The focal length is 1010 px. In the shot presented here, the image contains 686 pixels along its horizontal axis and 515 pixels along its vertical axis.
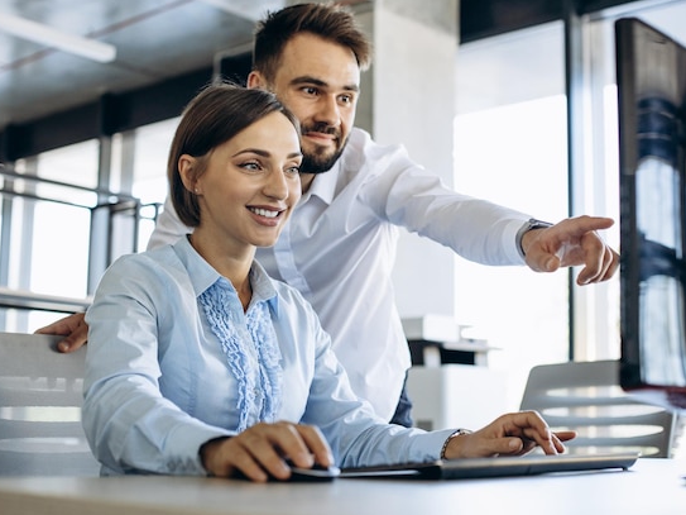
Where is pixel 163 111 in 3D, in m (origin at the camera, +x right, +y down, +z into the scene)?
(-1.28, -1.03, 7.20)

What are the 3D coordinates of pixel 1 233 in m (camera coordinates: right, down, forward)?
(-2.48, -0.17, 7.39)

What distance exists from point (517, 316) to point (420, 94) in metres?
1.27

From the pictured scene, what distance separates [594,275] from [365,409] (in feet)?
1.18

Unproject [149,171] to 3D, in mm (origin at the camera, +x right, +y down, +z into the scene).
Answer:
(-1514, -673, 7934)

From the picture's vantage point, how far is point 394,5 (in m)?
5.26

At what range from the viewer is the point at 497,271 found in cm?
514

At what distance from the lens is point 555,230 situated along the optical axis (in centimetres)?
145

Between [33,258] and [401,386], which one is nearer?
[401,386]

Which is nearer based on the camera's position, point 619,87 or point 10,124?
point 619,87

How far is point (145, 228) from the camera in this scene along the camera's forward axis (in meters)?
7.03

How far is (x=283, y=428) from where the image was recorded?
803 mm

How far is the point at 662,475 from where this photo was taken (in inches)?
40.5

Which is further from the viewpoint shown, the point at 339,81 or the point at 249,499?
the point at 339,81

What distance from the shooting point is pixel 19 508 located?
676mm

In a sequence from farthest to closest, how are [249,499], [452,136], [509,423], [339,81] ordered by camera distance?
[452,136] → [339,81] → [509,423] → [249,499]

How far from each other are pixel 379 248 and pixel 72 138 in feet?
20.5

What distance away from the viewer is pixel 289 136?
55.0 inches

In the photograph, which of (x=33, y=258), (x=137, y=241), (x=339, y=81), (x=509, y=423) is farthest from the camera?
(x=33, y=258)

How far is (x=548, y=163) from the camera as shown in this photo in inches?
200

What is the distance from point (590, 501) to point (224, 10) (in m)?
5.54

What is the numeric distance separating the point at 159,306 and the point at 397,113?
159 inches

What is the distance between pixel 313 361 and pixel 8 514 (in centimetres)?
72
